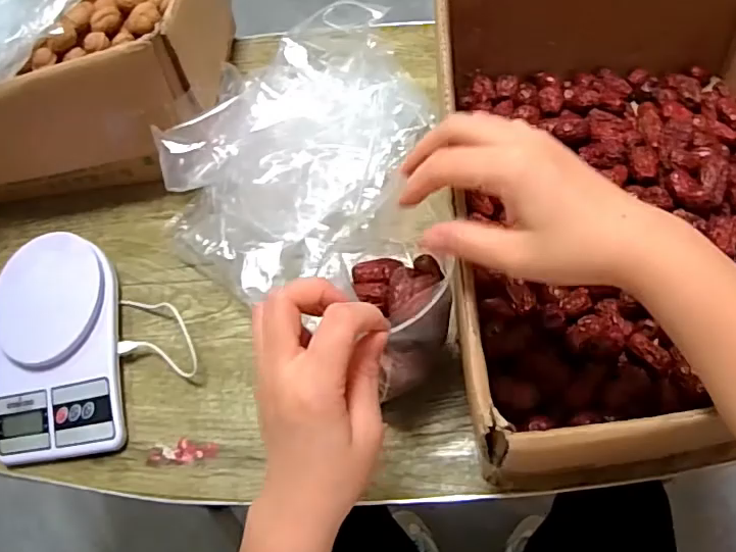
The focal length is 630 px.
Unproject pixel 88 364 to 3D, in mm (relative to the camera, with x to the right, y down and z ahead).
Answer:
(-258, 83, 529)

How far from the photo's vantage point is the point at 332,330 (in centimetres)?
31.2

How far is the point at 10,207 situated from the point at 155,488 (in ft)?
1.246

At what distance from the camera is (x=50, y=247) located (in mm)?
573

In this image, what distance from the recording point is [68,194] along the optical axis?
637 millimetres

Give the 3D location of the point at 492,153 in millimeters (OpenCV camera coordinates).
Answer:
(61, -60, 302)

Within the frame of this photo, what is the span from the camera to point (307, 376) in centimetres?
31.0

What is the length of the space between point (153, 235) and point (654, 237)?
495 mm

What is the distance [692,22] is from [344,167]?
385 millimetres

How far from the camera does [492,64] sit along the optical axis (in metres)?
0.609

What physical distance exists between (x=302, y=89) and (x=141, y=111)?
16.7 centimetres

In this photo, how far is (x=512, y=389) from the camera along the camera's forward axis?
0.425m

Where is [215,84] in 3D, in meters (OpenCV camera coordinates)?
(-0.155, -0.181, 0.584)

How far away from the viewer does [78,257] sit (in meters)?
0.564

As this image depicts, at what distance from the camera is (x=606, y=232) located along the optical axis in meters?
0.287

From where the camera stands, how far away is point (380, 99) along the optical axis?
0.606 metres
